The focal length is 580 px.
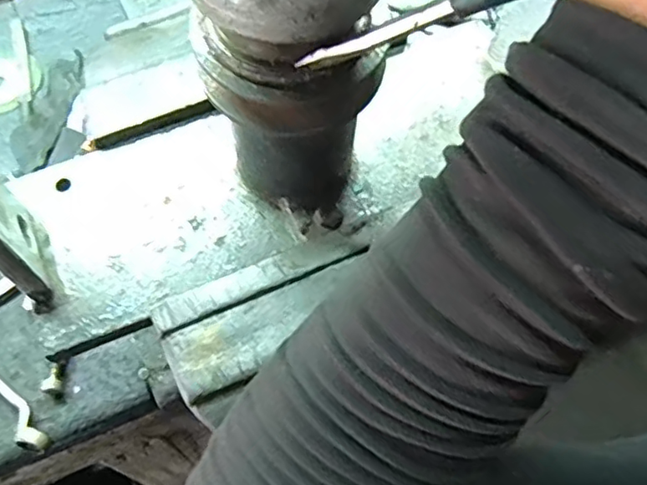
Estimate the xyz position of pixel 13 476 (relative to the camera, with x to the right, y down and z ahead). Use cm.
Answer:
(-28.7, 21.6, 52.9)

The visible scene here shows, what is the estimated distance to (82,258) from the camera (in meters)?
0.296

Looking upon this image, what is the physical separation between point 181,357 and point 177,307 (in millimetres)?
23

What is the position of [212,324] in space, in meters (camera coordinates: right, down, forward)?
(-0.052, 0.038, 0.271)

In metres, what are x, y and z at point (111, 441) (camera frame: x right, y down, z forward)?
(-0.207, 0.194, 0.561)

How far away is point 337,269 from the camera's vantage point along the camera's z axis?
282 millimetres

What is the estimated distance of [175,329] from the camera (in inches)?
10.58

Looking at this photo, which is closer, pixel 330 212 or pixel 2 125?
pixel 330 212

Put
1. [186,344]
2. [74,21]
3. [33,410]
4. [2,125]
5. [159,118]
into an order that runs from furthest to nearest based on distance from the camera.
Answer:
[74,21] > [2,125] > [33,410] > [159,118] > [186,344]

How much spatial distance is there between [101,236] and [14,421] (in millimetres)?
298

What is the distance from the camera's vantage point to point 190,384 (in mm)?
260

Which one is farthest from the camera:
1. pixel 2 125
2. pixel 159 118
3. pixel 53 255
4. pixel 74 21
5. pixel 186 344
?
pixel 74 21

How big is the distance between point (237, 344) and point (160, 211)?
89 millimetres

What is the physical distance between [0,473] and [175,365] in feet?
1.224

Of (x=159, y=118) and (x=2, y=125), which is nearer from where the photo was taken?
(x=159, y=118)

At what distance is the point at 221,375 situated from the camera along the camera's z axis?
0.861 ft

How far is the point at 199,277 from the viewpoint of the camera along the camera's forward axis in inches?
11.58

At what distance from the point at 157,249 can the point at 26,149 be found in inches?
14.91

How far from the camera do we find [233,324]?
0.272 m

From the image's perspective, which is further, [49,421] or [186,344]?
[49,421]

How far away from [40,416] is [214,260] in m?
0.322

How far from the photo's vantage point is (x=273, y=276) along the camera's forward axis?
279 mm

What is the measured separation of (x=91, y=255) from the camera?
29.7cm
